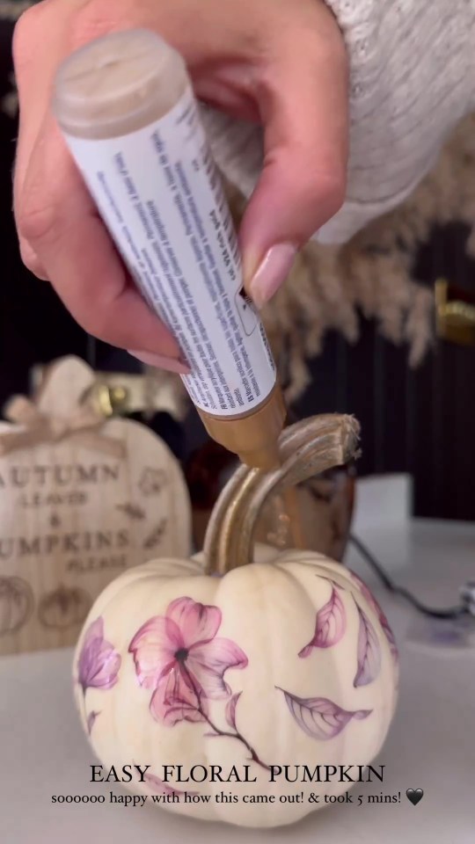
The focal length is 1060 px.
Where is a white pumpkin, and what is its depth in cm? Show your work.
Position in the image: (243, 663)
Endpoints: (183, 811), (345, 417)
Apparent size = sqrt((345 - 183)**2 + (811 - 417)**2) = 426 px
True size ~ 13.3 cm
Depth = focal length * true size / apparent size = 1060 * 13.3 / 426 = 33.1 cm
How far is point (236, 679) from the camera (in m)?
0.322
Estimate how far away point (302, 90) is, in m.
0.296
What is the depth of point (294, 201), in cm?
28.4
